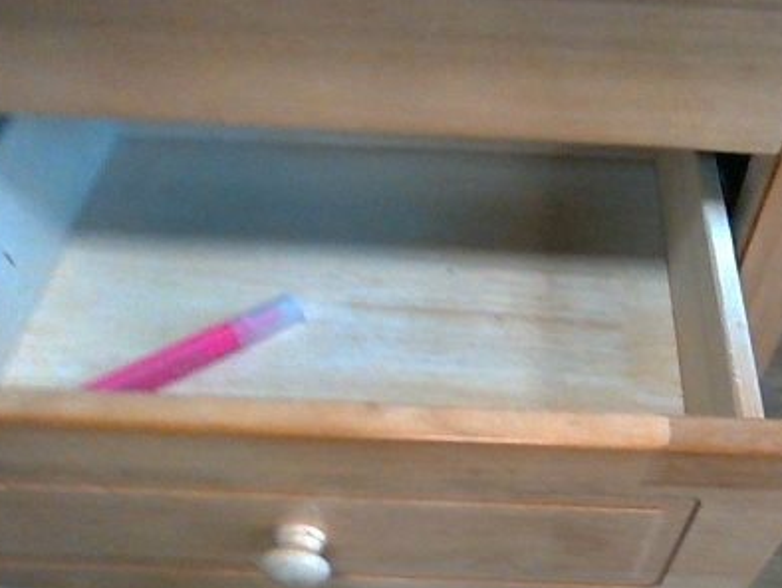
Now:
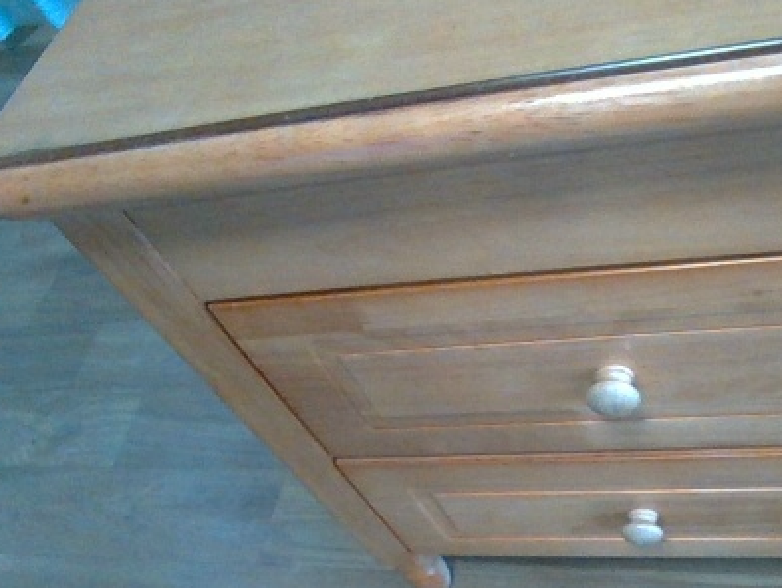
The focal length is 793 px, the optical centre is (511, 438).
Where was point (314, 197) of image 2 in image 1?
out of view
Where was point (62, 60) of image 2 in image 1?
out of view
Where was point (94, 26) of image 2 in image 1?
out of view
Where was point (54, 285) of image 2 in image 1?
out of view
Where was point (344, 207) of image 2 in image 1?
[54, 8]
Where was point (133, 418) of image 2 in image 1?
out of view
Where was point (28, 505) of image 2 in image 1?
out of view
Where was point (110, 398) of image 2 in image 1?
out of view
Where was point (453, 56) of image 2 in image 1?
out of view
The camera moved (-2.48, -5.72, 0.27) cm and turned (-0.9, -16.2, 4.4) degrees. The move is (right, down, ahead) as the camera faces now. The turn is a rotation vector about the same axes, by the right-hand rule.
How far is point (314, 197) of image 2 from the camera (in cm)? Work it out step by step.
Match in image 1: out of view, so can't triangulate
Estimated depth ≈ 30.6 cm
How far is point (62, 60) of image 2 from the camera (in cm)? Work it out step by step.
Match in image 1: out of view, so can't triangulate
Estimated depth ≈ 33.8 cm
